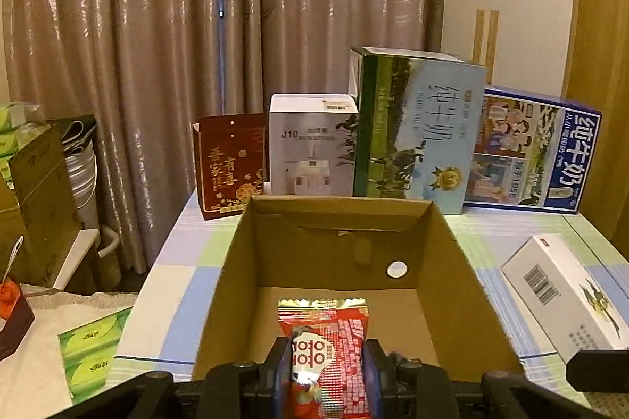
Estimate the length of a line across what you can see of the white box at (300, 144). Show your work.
True size ≈ 13.4 cm
Opposite edges: (267, 144), (354, 145)
Apparent size = √((354 - 267)² + (145 - 144)²) = 87 px
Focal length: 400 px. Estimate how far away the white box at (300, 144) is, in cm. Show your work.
Distance = focal length · true size / apparent size = 400 · 13.4 / 87 = 61.6 cm
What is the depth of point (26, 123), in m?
0.977
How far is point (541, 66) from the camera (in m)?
0.748
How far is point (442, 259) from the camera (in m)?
0.408
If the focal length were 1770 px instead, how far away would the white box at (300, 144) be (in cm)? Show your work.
Distance = focal length · true size / apparent size = 1770 · 13.4 / 87 = 272.6 cm
